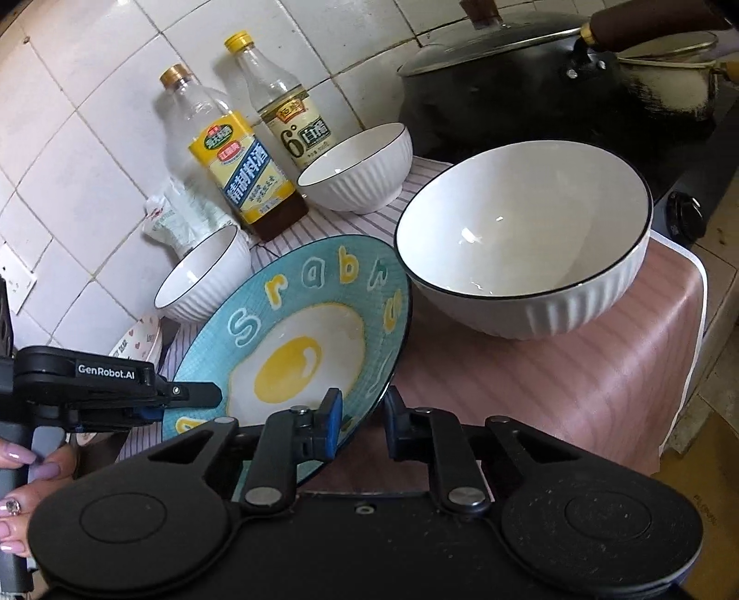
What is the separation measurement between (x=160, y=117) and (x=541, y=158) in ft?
1.432

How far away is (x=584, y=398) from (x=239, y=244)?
293 millimetres

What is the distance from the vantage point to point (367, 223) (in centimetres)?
31.1

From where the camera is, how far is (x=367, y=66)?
1.286 feet

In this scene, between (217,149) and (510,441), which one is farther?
(217,149)

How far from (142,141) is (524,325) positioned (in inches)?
18.72

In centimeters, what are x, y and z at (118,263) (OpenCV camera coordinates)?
(-35.3, -8.3, 40.5)

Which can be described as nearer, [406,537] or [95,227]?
[406,537]

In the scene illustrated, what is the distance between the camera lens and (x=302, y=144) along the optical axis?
0.367 meters

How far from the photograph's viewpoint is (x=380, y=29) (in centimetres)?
36.4

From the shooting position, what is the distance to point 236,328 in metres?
0.264

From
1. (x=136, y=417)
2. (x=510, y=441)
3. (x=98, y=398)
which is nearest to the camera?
(x=510, y=441)

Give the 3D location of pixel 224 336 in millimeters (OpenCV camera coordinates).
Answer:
(-110, 12, 262)

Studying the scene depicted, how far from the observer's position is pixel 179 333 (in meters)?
0.377

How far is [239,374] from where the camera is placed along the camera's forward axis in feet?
0.780

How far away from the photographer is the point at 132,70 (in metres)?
0.281

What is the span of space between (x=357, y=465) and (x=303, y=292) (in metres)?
0.141

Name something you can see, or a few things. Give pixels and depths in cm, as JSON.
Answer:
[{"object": "white bowl", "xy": [527, 240], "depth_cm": 16.7}, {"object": "lidded black wok", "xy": [517, 88], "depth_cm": 22.3}]
